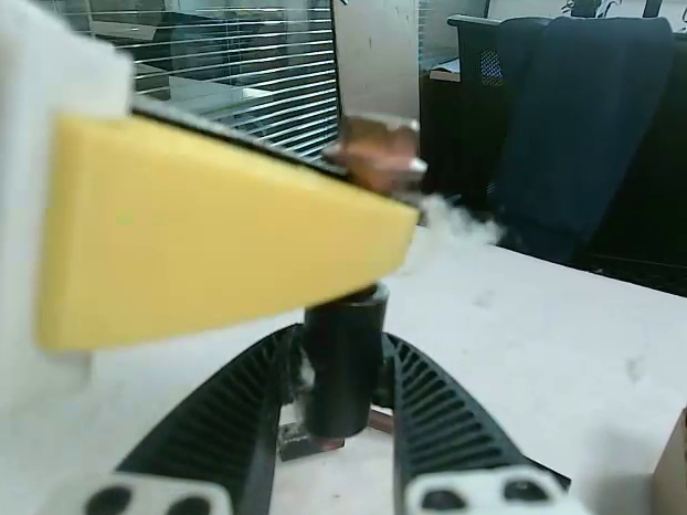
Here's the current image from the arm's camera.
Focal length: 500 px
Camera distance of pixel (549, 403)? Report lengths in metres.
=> 0.294
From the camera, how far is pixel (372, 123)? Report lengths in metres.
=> 0.091
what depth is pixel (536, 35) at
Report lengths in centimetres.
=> 46.4
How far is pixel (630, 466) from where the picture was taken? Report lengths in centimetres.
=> 25.6
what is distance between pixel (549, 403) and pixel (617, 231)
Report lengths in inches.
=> 13.7
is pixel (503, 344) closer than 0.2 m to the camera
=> No
